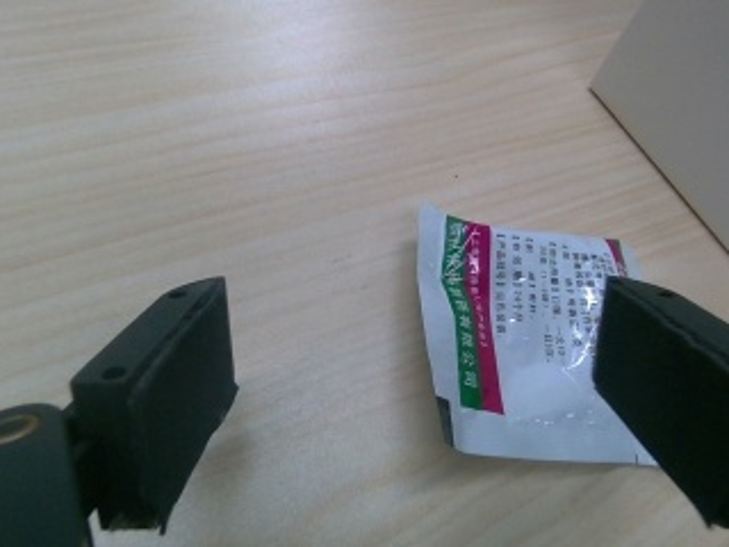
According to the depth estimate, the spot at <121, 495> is 0.065 m from the camera.
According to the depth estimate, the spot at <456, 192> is 0.165 m from the camera.
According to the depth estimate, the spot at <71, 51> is 0.169 m from the camera.
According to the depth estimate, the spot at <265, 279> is 0.138 m from the camera.
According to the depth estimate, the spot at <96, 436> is 0.063 m from the camera.
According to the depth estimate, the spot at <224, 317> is 0.092 m from the camera.
